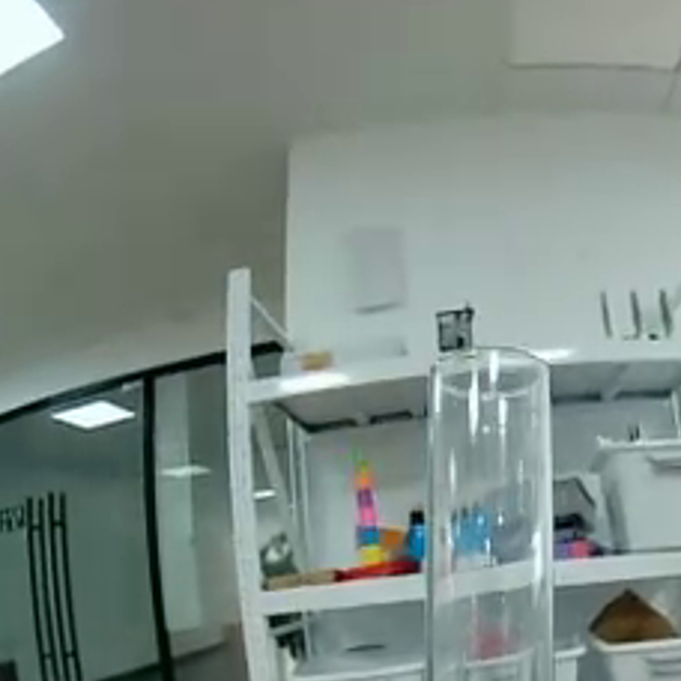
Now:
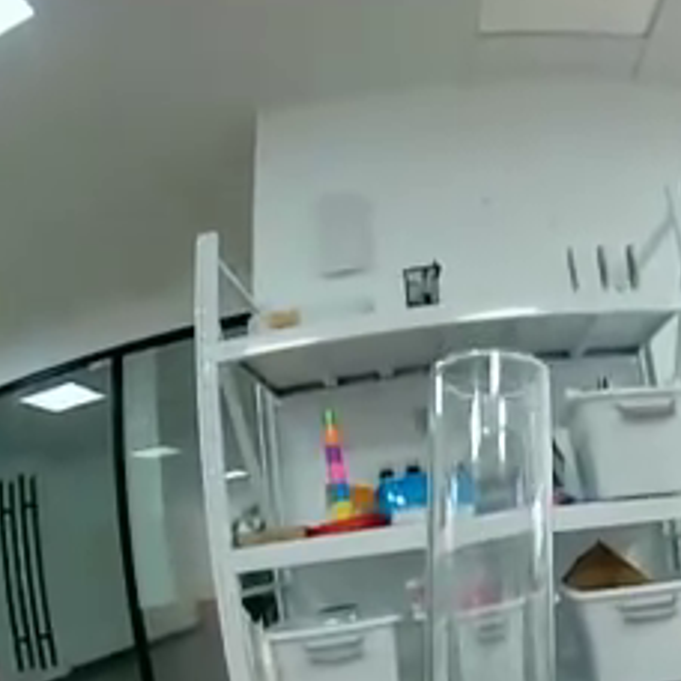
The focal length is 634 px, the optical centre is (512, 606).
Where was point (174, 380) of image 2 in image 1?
[205, 404]
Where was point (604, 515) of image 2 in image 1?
[634, 567]
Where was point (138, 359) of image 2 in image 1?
[170, 382]
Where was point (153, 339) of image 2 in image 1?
[185, 362]
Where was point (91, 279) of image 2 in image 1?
[123, 300]
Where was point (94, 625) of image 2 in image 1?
[119, 641]
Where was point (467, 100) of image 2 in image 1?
[500, 133]
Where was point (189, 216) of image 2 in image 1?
[219, 246]
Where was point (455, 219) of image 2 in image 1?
[486, 257]
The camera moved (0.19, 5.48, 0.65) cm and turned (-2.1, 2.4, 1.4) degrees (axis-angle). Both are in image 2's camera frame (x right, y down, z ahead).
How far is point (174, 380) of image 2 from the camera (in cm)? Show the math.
In image 1: (205, 404)
Lens distortion: too large to triangulate
Estimated depth ≈ 280.4 cm
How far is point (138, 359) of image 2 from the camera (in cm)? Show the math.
In image 1: (170, 382)
Lens distortion: too large to triangulate
Estimated depth ≈ 276.7 cm
